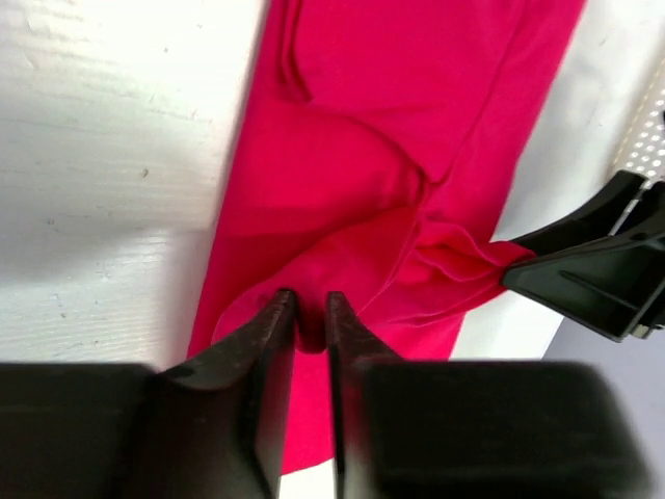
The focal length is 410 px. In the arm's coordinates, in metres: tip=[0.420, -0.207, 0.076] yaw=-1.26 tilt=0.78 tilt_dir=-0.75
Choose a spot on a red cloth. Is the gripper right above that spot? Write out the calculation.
Red cloth: pixel (391, 113)
Going straight down, the gripper lands at: (244, 251)
Offset right in the picture ≈ 0.078 m
Offset up in the picture ≈ 0.050 m
Picture right, in the arm's axes = (cos(yaw), sin(yaw)) = (cos(-1.26), sin(-1.26)) = (0.306, -0.952)
Picture up, in the arm's axes = (-sin(yaw), cos(yaw)) = (0.952, 0.306)
Move = offset right · picture right + offset up · picture up = 0.078 · (0.306, -0.952) + 0.050 · (0.952, 0.306) = (0.071, -0.059) m
New position = tip + move = (0.420, -0.207) + (0.071, -0.059) = (0.491, -0.266) m
Length of the move = √(0.071² + (-0.059)²) = 0.092 m
Lined up (within 0.02 m)? 0.092 ≥ 0.02, so no
